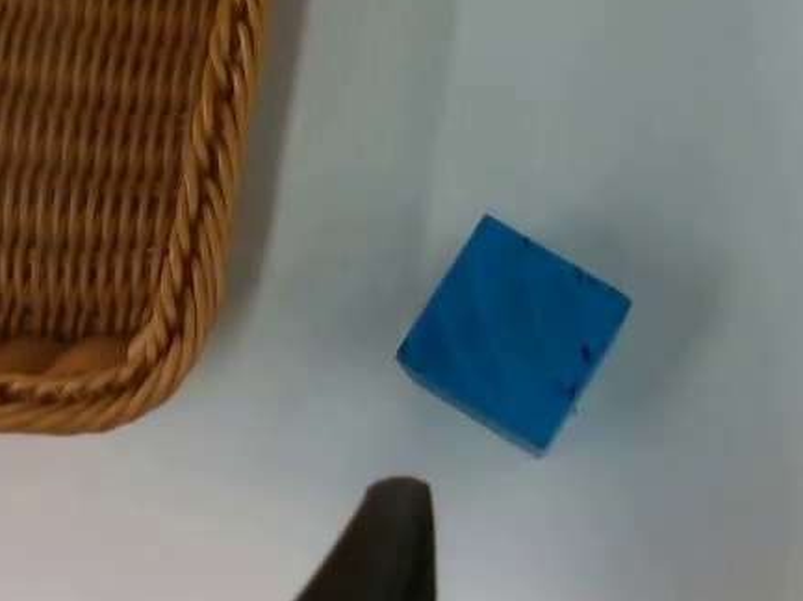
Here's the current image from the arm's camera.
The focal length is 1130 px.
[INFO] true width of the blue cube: 4.9 centimeters
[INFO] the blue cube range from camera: 31.6 centimeters
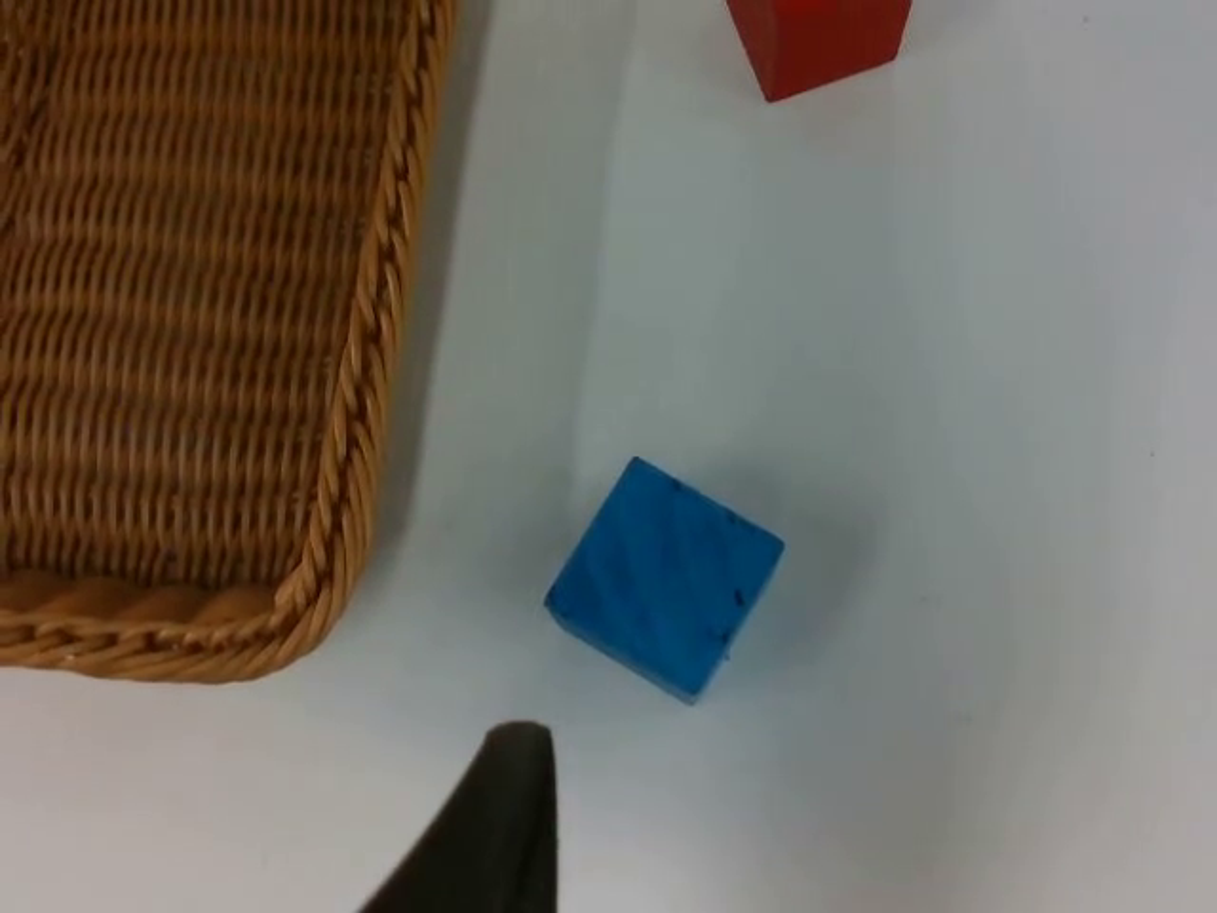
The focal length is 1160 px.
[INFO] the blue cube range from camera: 31.8 centimeters
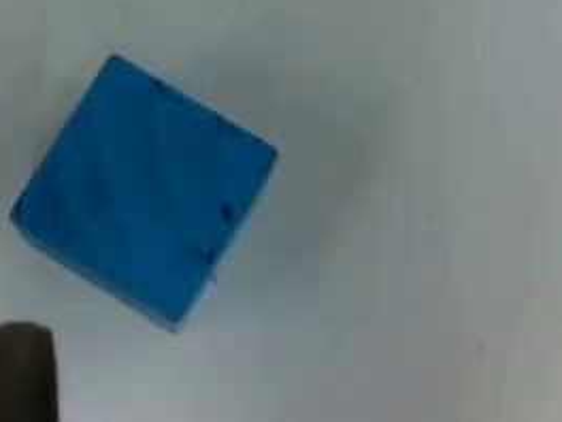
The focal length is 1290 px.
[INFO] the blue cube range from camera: 31.8 centimeters
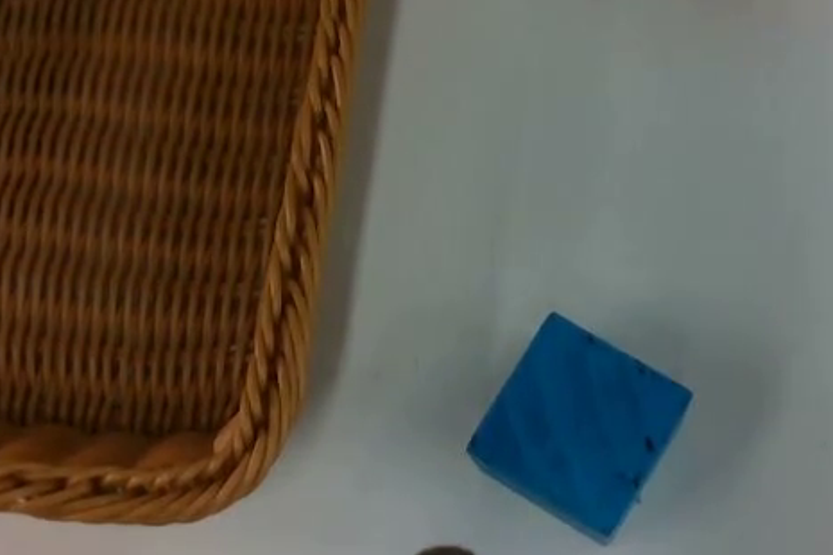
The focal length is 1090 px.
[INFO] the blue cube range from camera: 31.9 centimeters
